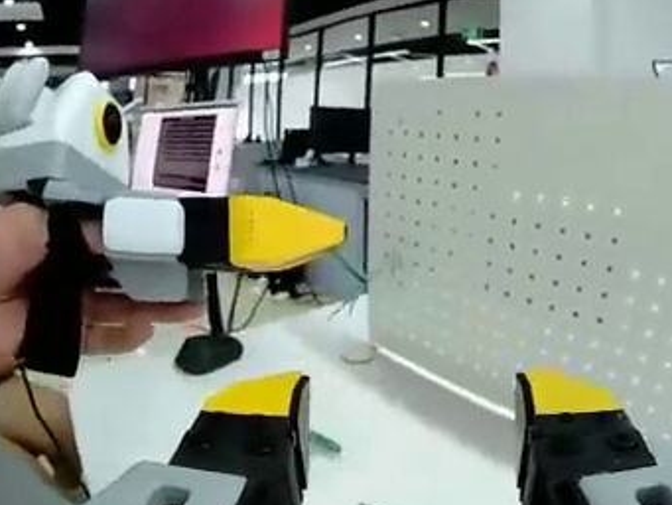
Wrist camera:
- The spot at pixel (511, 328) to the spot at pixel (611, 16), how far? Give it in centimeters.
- The distance is about 270.8 centimeters.
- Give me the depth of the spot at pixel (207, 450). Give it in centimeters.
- The depth is 7.9 centimeters.
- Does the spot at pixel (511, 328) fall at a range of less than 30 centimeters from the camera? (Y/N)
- N.
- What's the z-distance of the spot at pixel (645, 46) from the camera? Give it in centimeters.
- Somewhere near 181.8 centimeters.
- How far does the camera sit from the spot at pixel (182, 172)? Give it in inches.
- The camera is 32.8 inches from the spot at pixel (182, 172).
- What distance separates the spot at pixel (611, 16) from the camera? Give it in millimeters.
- It's about 1936 millimeters away.
